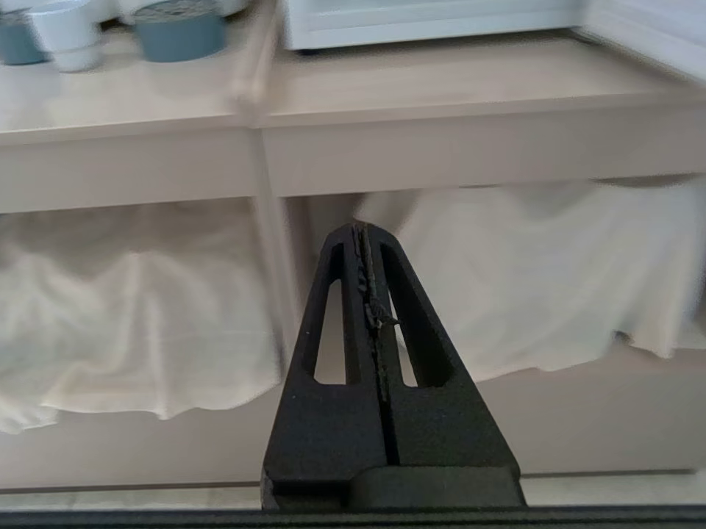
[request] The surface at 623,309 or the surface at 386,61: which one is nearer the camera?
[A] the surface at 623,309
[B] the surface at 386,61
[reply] B
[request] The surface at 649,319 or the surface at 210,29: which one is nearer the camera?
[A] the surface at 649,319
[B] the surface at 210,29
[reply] B
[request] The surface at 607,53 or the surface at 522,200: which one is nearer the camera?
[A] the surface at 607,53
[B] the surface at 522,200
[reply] A
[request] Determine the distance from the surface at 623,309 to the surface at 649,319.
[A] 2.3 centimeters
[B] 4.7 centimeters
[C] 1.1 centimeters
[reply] B
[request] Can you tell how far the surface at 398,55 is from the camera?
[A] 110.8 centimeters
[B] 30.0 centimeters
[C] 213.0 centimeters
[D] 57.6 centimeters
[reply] D
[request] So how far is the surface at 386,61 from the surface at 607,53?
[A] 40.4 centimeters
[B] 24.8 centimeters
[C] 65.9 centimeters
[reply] B
